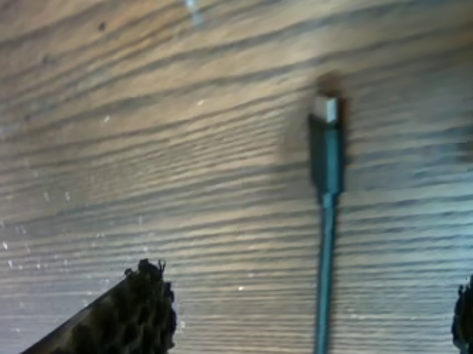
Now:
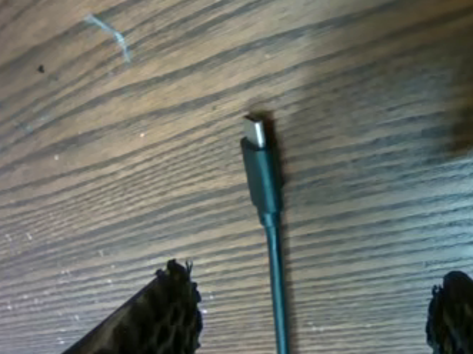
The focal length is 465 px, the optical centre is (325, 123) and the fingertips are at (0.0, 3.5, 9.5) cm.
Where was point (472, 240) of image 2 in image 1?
out of view
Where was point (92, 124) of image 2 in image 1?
[148, 88]
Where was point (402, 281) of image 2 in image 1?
[457, 276]
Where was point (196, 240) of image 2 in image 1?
[244, 215]
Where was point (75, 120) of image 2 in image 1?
[130, 82]
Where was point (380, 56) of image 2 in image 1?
[469, 42]
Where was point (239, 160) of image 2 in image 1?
[301, 137]
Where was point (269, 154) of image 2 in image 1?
[338, 134]
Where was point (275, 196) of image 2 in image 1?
[338, 177]
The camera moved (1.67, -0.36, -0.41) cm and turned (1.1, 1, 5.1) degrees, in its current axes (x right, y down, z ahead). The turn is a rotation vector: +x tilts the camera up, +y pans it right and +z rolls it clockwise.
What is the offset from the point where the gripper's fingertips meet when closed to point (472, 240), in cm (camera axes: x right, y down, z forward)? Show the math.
In image 1: out of view, so can't triangulate
Depth by eye ≈ 12.5 cm
Right of the camera = (x − centre x) × depth ÷ focal length = (472 − 325) × 12.5 ÷ 465 = 4.0 cm
Down from the camera = (y − centre y) × depth ÷ focal length = (240 − 123) × 12.5 ÷ 465 = 3.1 cm
Offset = (right, down, depth) − fingertips = (4.0, 3.1, 12.5) − (0.0, 3.5, 9.5) = (4.0, -0.4, 3.0) cm
If I closed now, would that point be between the fingertips? no
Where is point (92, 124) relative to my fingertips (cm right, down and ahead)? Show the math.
In image 1: (148, 88)
Lens distortion: small
With the camera's turn undone = (148, 88) rotated by (-1.1, -1, -5.1) degrees = (137, 113)
Disparity in x = 137 − 92 = 45 px
Pixels from centre = 137 − 325 = -188 px
Depth = (focal length × move right − pixels from centre × move ahead) ÷ disparity = (465 × 1.67 − (-188) × (-0.41)) ÷ 45 = (776.55 − 77.08) ÷ 45 = 699.47 ÷ 45 = 15.5 cm
Right of the camera = (x − centre x) × depth ÷ focal length = (92 − 325) × 15.5 ÷ 465 = -7.8 cm
Down from the camera = (y − centre y) × depth ÷ focal length = (124 − 123) × 15.5 ÷ 465 = 0.0 cm
Offset = (right, down, depth) − fingertips = (-7.8, 0.0, 15.5) − (0.0, 3.5, 9.5) = (-7.8, -3.5, 6.0) cm
If I closed now, would that point be between the fingertips? no
